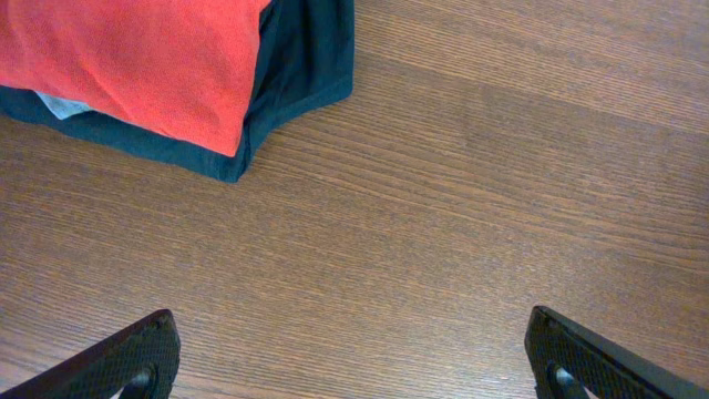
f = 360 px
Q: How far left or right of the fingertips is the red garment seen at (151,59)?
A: Roughly 9.1 cm left for the red garment seen at (151,59).
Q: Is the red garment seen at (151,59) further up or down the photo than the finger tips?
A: In the photo, the red garment seen at (151,59) appears further up.
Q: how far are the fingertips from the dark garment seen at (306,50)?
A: 21.2 cm, roughly.
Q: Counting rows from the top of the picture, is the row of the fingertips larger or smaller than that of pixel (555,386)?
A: The row number is smaller for the fingertips.
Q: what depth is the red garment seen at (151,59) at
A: The depth is 16.0 cm.
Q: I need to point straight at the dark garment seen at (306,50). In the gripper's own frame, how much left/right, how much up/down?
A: Aligning the claw with the dark garment seen at (306,50) in the gripper's own frame takes 3.4 cm left and 5.6 cm up.
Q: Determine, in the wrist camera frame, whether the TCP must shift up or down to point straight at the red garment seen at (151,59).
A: The gripper should go up.
